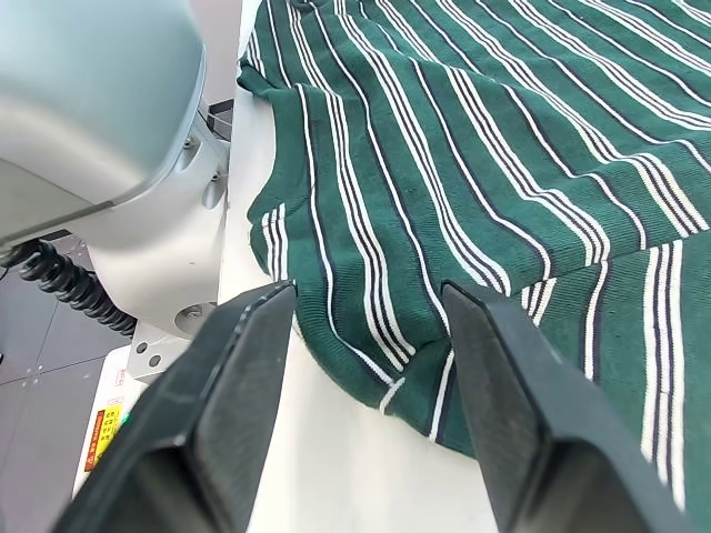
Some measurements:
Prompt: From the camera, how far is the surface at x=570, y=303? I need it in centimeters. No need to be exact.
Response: approximately 11 cm

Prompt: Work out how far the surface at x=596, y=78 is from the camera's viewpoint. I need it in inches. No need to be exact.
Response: approximately 7 in

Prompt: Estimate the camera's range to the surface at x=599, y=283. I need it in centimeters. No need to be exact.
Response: approximately 11 cm

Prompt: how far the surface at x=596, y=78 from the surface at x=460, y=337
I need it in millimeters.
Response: approximately 166 mm

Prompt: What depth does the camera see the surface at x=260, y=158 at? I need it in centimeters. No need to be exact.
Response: approximately 19 cm

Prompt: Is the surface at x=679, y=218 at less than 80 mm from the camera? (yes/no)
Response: no

